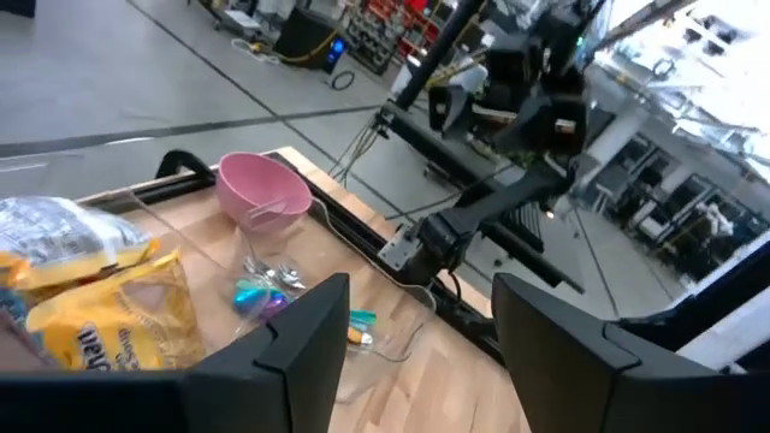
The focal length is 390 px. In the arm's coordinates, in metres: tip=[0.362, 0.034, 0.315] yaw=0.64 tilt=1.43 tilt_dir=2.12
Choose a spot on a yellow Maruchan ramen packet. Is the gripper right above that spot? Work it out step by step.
Yellow Maruchan ramen packet: pixel (118, 324)
Going straight down, the gripper lands: below the picture
Gap right in the picture ≈ -0.111 m
Gap up in the picture ≈ 0.131 m
Picture right, in the arm's axes = (cos(yaw), sin(yaw)) = (cos(0.64), sin(0.64)) = (0.802, 0.597)
Picture up, in the arm's axes = (-sin(yaw), cos(yaw)) = (-0.597, 0.802)
Move = gap right × picture right + gap up × picture up = -0.111 × (0.802, 0.597) + 0.131 × (-0.597, 0.802) = (-0.167, 0.039) m
Goal = tip + move = (0.362, 0.034) + (-0.167, 0.039) = (0.195, 0.073) m
Length of the move = √((-0.167)² + 0.039²) = 0.171 m
Lined up (within 0.02 m)? 0.171 ≥ 0.02, so no
